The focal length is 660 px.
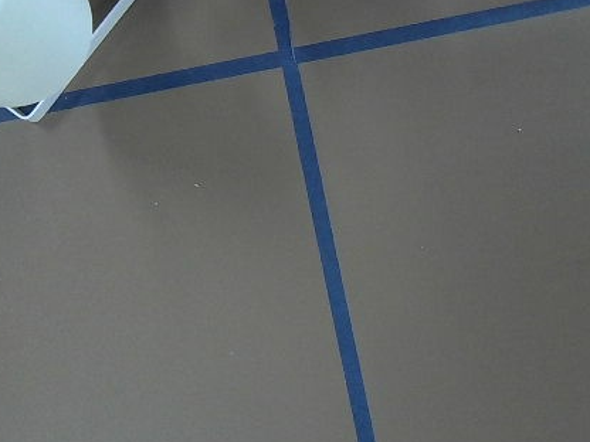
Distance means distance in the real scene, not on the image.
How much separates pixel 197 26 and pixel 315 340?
19.5 centimetres

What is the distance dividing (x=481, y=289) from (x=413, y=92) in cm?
12.1

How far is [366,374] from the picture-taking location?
38.6 cm

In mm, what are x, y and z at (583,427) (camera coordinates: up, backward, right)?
(-119, -389, 167)

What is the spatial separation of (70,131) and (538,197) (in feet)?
0.899

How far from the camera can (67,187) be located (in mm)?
379

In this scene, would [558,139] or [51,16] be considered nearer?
[51,16]

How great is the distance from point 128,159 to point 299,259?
11.5cm

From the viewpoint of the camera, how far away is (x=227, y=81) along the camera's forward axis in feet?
1.244

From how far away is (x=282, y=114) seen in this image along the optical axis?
380mm

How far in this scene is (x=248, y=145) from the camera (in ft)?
1.248

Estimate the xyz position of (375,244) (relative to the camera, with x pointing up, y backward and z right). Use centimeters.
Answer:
(-1.3, -38.4, 4.6)

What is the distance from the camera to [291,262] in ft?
1.256

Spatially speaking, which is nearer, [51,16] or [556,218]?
[51,16]

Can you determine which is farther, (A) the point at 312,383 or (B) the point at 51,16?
(A) the point at 312,383

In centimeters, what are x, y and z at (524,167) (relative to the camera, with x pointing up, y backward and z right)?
(3.1, -38.4, 13.4)

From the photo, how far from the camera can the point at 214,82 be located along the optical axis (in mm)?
379

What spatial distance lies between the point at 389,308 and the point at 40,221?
0.677 ft

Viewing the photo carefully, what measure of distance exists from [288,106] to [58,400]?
0.699ft

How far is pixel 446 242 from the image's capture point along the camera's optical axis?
0.384 meters

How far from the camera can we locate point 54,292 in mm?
380
